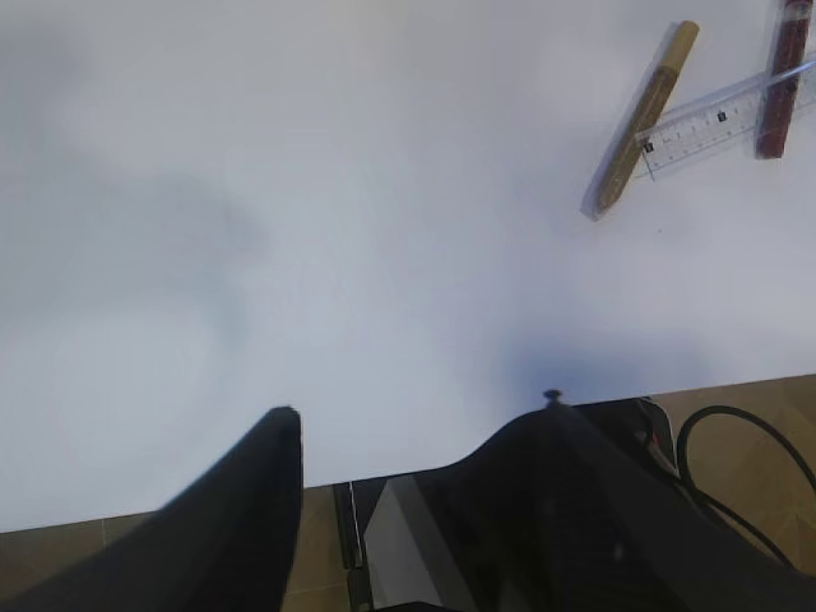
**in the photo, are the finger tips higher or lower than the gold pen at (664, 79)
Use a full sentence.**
The finger tips are lower in the photo.

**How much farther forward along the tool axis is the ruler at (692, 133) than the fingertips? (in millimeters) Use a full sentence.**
Along the tool axis, the ruler at (692, 133) sits beyond the tool tip by 291 mm.

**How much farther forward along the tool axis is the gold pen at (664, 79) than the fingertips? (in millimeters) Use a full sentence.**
Along the tool axis, the gold pen at (664, 79) sits beyond the tool tip by 289 mm.

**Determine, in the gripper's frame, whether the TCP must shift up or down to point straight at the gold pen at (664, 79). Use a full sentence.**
For pointing at the gold pen at (664, 79), the required vertical shift in the tool frame is up.

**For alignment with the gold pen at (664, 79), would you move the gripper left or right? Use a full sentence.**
To reach the gold pen at (664, 79), the hand has to go right.

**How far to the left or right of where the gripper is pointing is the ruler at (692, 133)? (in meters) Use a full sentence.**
The sideways correction needed to align the end effector with the ruler at (692, 133) is 0.169 m right.

